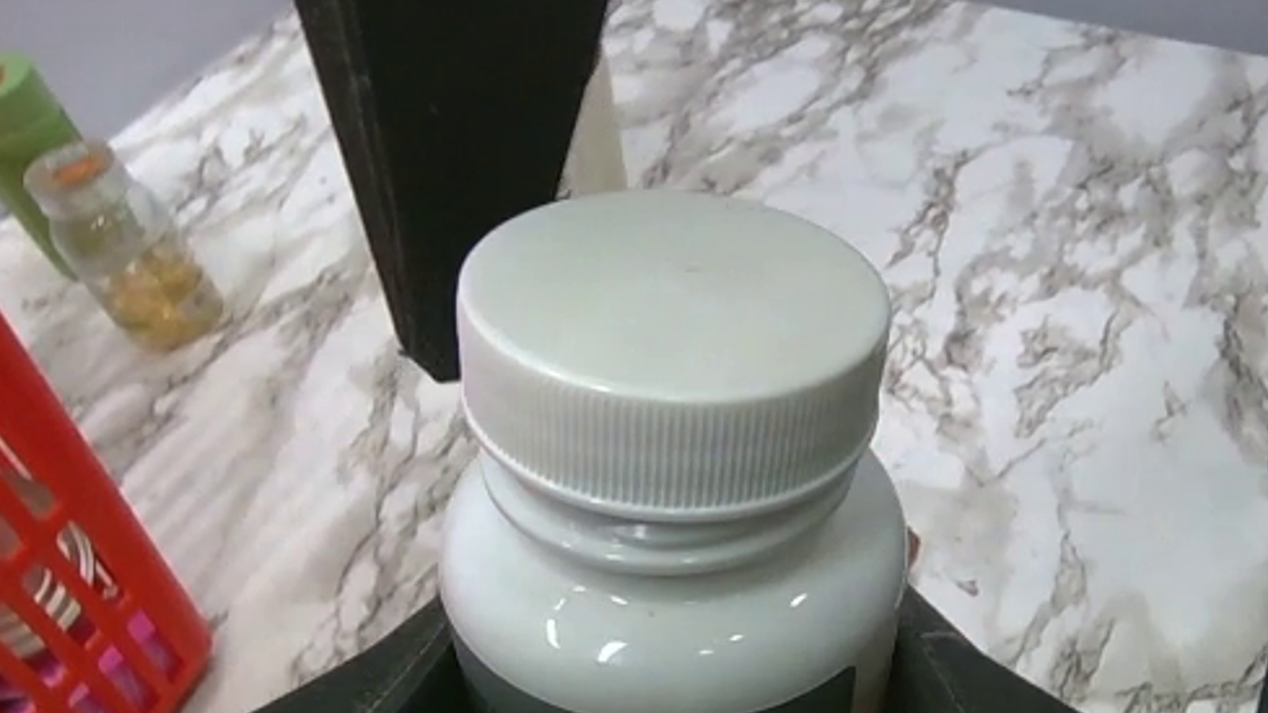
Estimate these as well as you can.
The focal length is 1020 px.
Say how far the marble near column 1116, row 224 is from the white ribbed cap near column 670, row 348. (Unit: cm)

The actual distance between the marble near column 1116, row 224 and the white ribbed cap near column 670, row 348 is close to 49.1 cm.

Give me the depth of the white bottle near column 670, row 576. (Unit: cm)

Looking through the camera, the white bottle near column 670, row 576 is about 8.8 cm away.

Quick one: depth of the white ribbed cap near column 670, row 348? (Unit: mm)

The range from the camera to the white ribbed cap near column 670, row 348 is 82 mm.

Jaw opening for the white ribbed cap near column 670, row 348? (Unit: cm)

To fit around the white ribbed cap near column 670, row 348, the fingers should spread 3.5 cm.

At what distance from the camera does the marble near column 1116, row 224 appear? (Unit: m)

In camera coordinates, the marble near column 1116, row 224 has a depth of 0.514 m.

